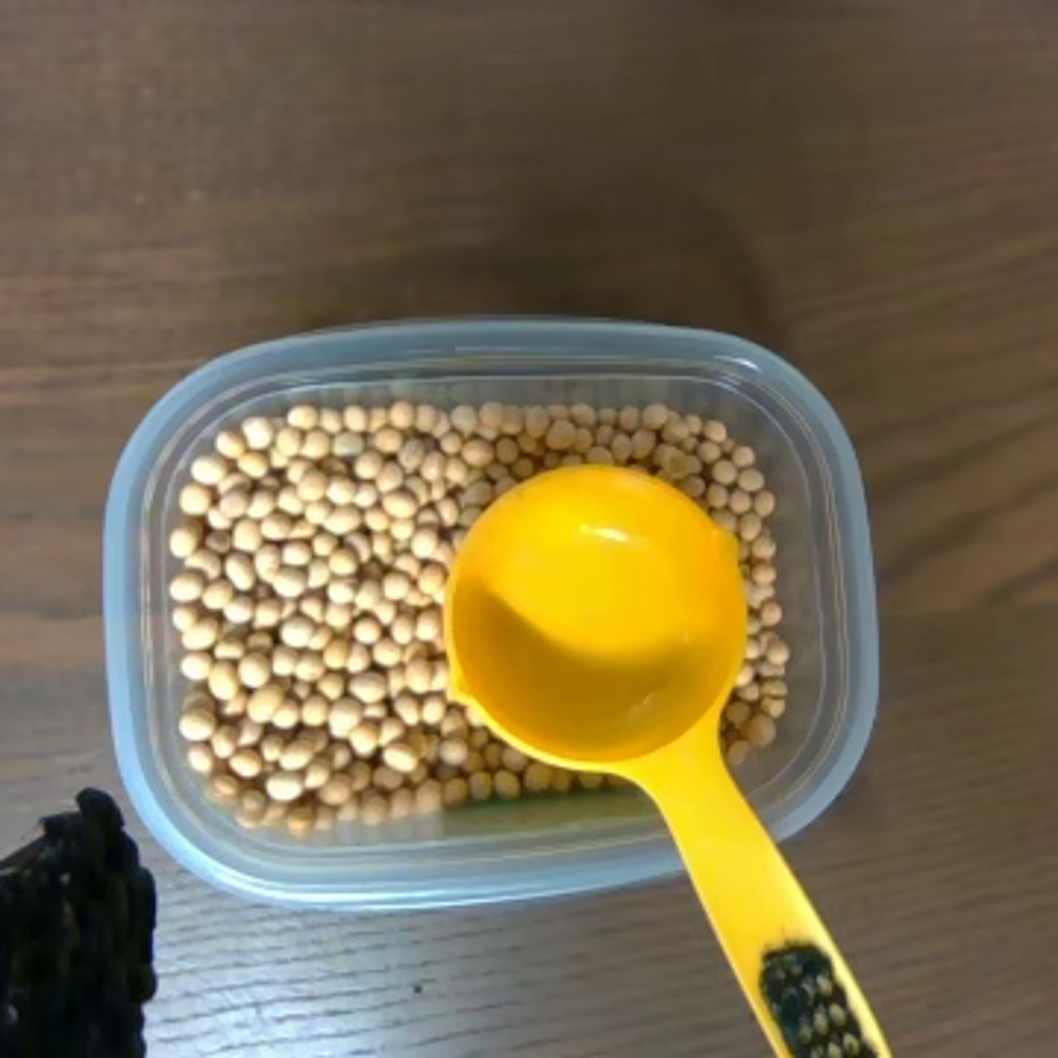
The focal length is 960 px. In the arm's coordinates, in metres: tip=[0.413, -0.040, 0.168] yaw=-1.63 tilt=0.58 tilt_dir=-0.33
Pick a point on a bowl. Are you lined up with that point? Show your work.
Bowl: pixel (509, 850)
Spot straight below the gripper: (493, 744)
Gap right in the image ~ 0.003 m
Gap up in the image ~ -0.022 m
Image right, in the arm's axes = (cos(yaw), sin(yaw)) = (cos(-1.63), sin(-1.63)) = (-0.059, -0.998)
Image up, in the arm's axes = (-sin(yaw), cos(yaw)) = (0.998, -0.059)
Move = gap right * image right + gap up * image up = 0.003 * (-0.059, -0.998) + (-0.022) * (0.998, -0.059) = (-0.022, -0.002) m
New position = tip + move = (0.413, -0.040) + (-0.022, -0.002) = (0.391, -0.042) m
Length of the move = sqrt((-0.022)**2 + (-0.002)**2) = 0.022 m
Lined up (within 0.02 m)? 0.022 >= 0.02, so no
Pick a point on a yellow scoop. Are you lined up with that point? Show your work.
Yellow scoop: pixel (592, 589)
Spot straight below the gripper: (493, 744)
Gap right in the image ~ 0.021 m
Gap up in the image ~ 0.034 m
Image right, in the arm's axes = (cos(yaw), sin(yaw)) = (cos(-1.63), sin(-1.63)) = (-0.059, -0.998)
Image up, in the arm's axes = (-sin(yaw), cos(yaw)) = (0.998, -0.059)
Move = gap right * image right + gap up * image up = 0.021 * (-0.059, -0.998) + 0.034 * (0.998, -0.059) = (0.033, -0.023) m
New position = tip + move = (0.413, -0.040) + (0.033, -0.023) = (0.446, -0.063) m
Length of the move = sqrt(0.033**2 + (-0.023)**2) = 0.040 m
Lined up (within 0.02 m)? 0.040 >= 0.02, so no
